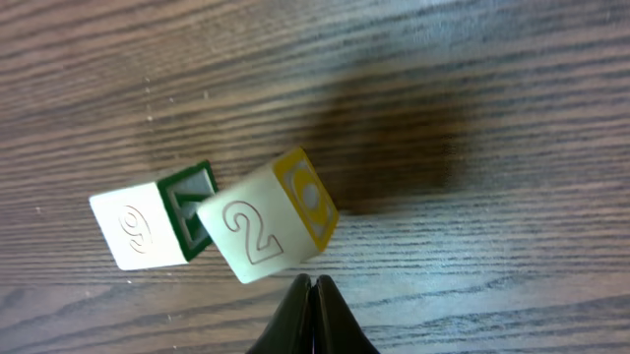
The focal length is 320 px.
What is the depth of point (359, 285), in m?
0.126
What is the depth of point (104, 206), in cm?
10.8
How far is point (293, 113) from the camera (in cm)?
11.3
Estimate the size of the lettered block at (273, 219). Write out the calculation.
True size ≈ 3.9 cm
Edge pixels: (220, 250), (325, 190)
Size in pixels = sqrt((325 - 220)^2 + (250 - 190)^2) = 121 px
